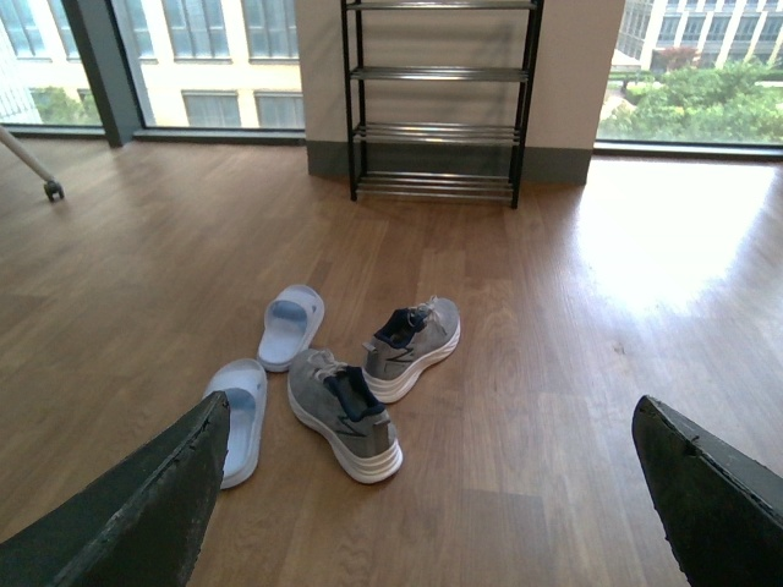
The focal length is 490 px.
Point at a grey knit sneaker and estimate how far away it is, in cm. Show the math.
Location: (330, 398)
Endpoints: (322, 434), (370, 392)
Size in pixels = sqrt((370 - 322)^2 + (434 - 392)^2) = 64 px
True size ≈ 9.4 cm
Distance from the camera = focal length * true size / size in pixels = 490 * 9.4 / 64 = 72.0 cm
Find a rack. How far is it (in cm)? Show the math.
Location: (498, 188)
Endpoints: (346, 103), (529, 103)
Size in pixels = 529 - 346 = 183 px
True size ≈ 55.9 cm
Distance from the camera = focal length * true size / size in pixels = 490 * 55.9 / 183 = 149.7 cm
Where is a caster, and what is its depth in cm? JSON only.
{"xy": [53, 186], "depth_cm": 155.6}
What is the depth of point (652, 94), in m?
1.875
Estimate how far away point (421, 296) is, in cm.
106.9
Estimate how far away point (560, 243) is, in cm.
129.2
